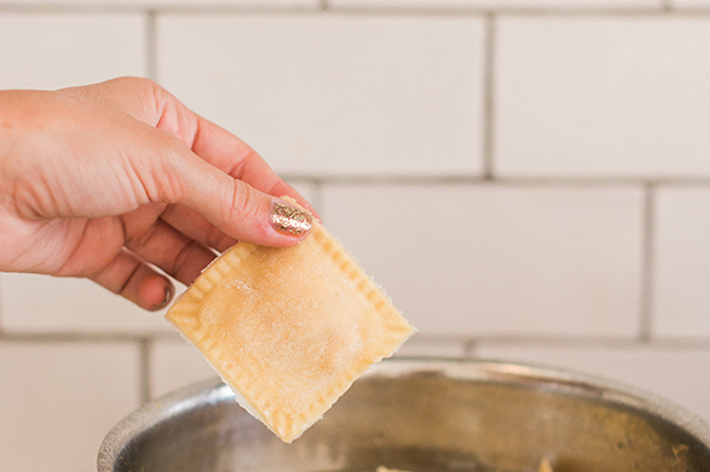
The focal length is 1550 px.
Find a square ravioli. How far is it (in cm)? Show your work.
Position in the image: (288, 327)
Opposite edges: (166, 315), (407, 337)
Size in pixels = √((407 - 166)² + (337 - 315)²) = 242 px
Real size ≈ 7.5 cm
Depth = focal length · real size / size in pixels = 1550 · 7.5 / 242 = 48.0 cm
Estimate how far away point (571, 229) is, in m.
0.62
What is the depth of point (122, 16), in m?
0.60
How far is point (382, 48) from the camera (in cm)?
60.4
